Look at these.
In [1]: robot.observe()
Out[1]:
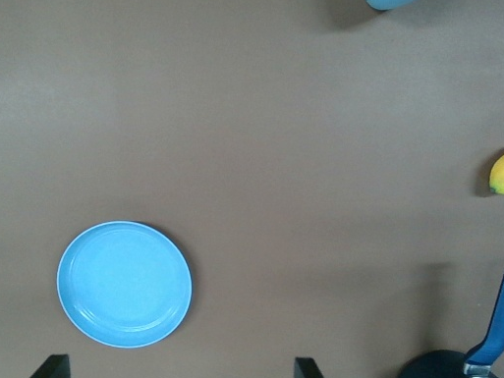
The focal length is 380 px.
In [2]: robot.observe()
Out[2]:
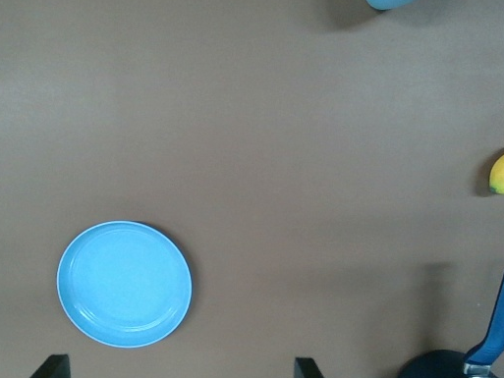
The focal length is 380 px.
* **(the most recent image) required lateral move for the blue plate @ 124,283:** left
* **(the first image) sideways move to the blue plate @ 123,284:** 11.8cm to the left
